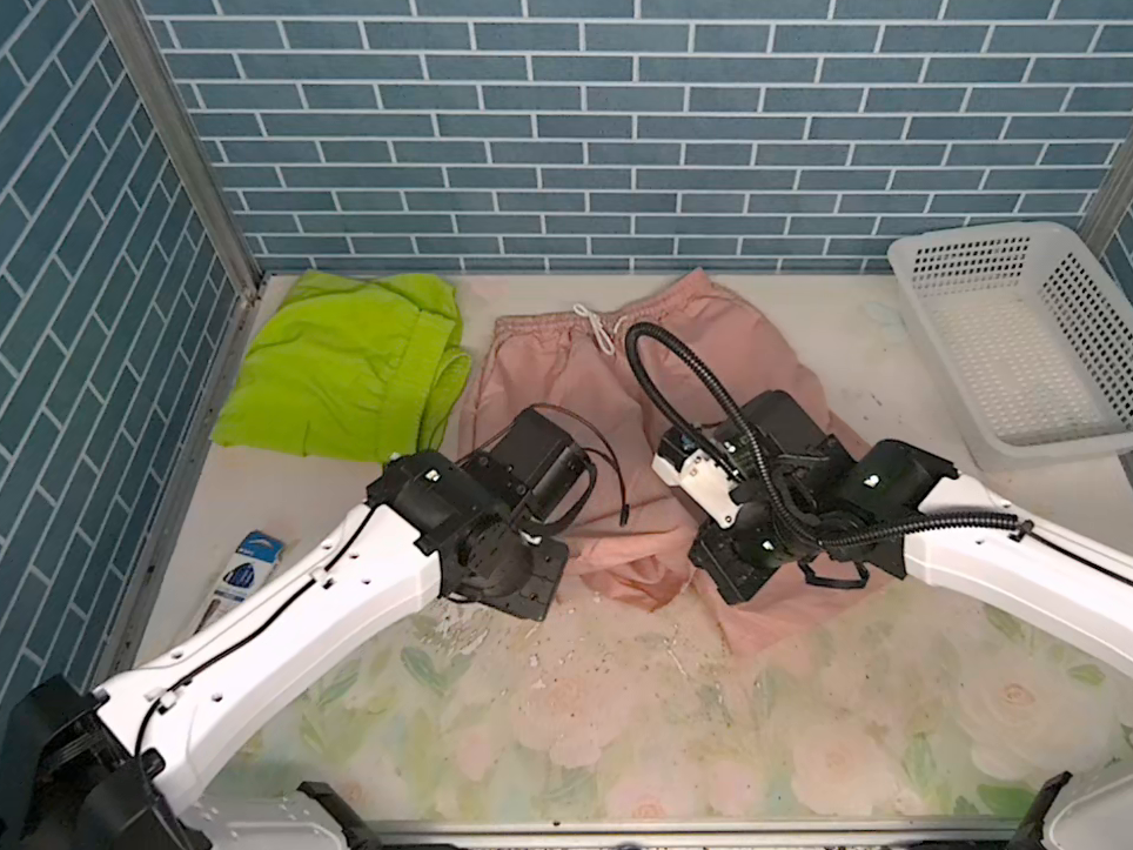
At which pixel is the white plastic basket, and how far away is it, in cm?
(1051, 359), 115.8 cm
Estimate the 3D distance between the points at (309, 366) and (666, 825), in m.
0.670
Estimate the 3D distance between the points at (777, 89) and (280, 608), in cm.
82.7
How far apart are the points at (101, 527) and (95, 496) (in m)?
0.040
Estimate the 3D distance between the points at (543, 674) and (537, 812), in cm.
12.8
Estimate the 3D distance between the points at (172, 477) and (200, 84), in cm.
48.8
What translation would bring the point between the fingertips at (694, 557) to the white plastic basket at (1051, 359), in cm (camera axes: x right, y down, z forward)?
50.5, -18.3, 34.9
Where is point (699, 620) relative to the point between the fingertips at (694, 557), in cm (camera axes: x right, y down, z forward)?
1.4, 8.9, 9.9
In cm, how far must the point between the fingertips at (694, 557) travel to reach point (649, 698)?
17.0
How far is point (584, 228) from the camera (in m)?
1.226
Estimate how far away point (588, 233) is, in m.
1.240
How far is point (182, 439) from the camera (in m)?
1.127
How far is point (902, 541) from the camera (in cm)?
55.8
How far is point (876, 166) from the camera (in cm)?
114.3
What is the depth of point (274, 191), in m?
1.176
